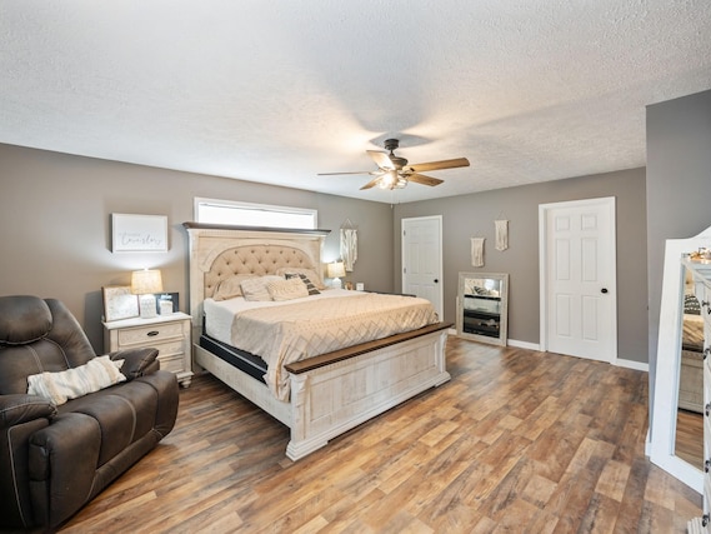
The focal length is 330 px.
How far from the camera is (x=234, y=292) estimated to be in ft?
12.8

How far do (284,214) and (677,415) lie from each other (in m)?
4.50

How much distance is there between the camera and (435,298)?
20.0ft

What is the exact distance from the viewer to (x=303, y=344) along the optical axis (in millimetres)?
2433

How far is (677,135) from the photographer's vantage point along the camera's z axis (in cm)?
232

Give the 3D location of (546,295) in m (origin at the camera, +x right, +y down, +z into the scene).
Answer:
(2.75, 0.42, 4.93)

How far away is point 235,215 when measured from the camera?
438 centimetres

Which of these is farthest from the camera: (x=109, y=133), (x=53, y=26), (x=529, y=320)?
(x=529, y=320)

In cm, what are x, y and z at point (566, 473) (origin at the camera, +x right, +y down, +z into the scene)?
(137, 134, 222)

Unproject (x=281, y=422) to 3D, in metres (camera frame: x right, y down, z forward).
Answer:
(-0.59, 1.23, 2.58)

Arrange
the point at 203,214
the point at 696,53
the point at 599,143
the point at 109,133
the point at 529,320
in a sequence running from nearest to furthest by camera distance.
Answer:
the point at 696,53 < the point at 109,133 < the point at 599,143 < the point at 203,214 < the point at 529,320

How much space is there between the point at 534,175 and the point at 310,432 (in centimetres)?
413

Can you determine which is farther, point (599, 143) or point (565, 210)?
point (565, 210)

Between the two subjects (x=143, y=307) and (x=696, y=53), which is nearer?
(x=696, y=53)

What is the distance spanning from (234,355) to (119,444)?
3.92 ft

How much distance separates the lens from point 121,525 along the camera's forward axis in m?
1.67

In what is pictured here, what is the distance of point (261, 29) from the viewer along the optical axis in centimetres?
149

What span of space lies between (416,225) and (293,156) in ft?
11.3

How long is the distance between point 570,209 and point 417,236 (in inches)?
95.0

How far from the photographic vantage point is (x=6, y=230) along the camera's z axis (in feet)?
9.13

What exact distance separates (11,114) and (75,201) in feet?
3.46

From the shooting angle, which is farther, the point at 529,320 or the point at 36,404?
the point at 529,320

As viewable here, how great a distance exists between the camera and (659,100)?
2.35 metres
